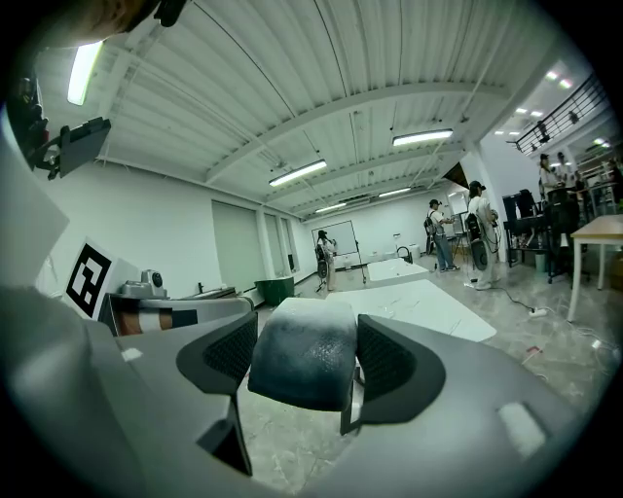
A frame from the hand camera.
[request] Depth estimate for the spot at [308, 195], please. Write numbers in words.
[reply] four hundred fifty-three centimetres
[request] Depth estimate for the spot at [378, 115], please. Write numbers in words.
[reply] one hundred sixty-eight centimetres
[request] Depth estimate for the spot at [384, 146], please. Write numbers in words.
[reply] two hundred fifty-one centimetres
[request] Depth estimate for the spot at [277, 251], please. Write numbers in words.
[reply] four hundred seventy-six centimetres
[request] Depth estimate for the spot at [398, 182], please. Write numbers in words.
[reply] four hundred seventeen centimetres
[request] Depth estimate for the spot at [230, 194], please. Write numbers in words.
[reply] three hundred nine centimetres
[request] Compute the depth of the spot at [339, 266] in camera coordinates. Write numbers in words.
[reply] five hundred seventeen centimetres
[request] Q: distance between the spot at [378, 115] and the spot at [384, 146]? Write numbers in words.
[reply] ninety-seven centimetres
